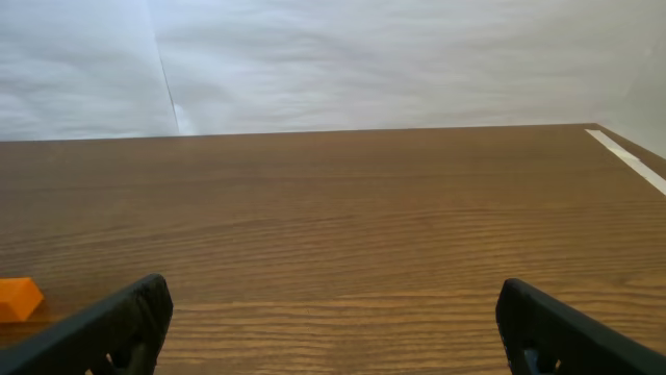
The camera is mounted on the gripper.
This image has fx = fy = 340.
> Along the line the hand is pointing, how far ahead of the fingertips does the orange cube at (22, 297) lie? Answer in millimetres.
105 millimeters
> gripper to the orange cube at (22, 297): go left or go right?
left
